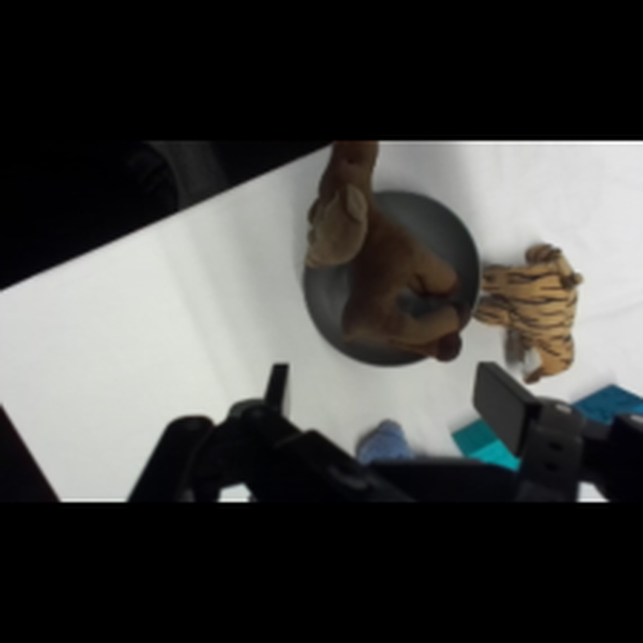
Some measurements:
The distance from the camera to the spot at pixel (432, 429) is 17.4 in.
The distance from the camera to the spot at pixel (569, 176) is 14.8 in.
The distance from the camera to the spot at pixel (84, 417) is 18.0 in.
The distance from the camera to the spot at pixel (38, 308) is 16.9 in.
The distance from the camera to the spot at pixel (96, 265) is 16.4 in.
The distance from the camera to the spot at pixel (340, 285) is 15.9 in.
